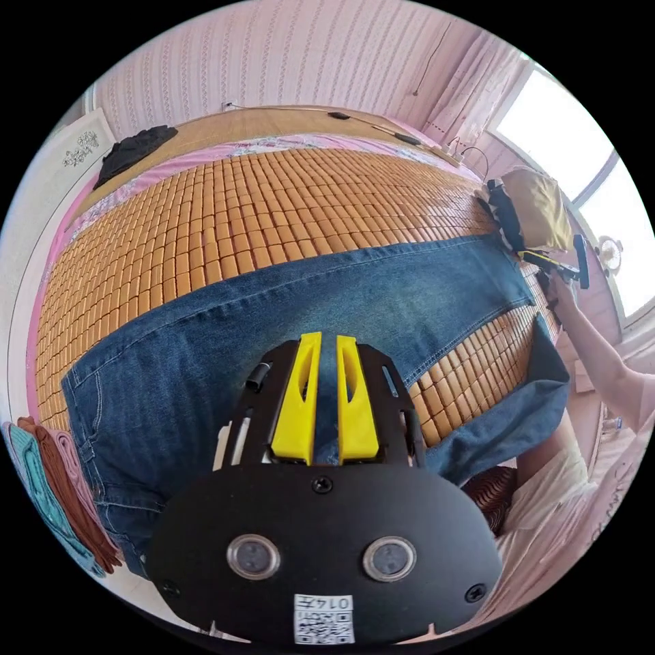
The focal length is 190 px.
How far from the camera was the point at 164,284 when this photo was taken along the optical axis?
11.34 inches

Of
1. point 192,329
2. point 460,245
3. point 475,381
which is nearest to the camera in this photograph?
point 192,329

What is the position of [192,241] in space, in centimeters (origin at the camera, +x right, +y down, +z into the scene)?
(-30.5, -20.3, 32.7)

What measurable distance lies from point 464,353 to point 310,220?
467mm

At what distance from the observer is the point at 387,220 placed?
460 mm

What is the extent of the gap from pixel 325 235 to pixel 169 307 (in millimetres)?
346

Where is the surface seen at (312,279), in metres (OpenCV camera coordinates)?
(-0.033, -0.099, 0.334)

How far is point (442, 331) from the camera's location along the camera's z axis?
361 mm

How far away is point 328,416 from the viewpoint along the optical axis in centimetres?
25.3

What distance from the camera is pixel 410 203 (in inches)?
20.56

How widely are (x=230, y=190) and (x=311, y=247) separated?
318mm

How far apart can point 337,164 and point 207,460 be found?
2.887ft

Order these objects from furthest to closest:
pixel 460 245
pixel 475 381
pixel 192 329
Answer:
pixel 460 245 → pixel 475 381 → pixel 192 329

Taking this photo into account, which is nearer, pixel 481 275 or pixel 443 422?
pixel 443 422

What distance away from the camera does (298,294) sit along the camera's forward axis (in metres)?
0.32

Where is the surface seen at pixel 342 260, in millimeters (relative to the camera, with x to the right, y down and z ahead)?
(23, -145, 363)

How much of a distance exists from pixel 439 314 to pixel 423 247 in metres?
0.20

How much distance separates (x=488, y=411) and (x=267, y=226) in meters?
0.64

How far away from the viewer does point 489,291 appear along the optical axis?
446mm

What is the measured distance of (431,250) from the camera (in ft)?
1.46

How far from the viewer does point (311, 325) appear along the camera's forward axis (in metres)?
0.30

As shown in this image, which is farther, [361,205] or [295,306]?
[361,205]
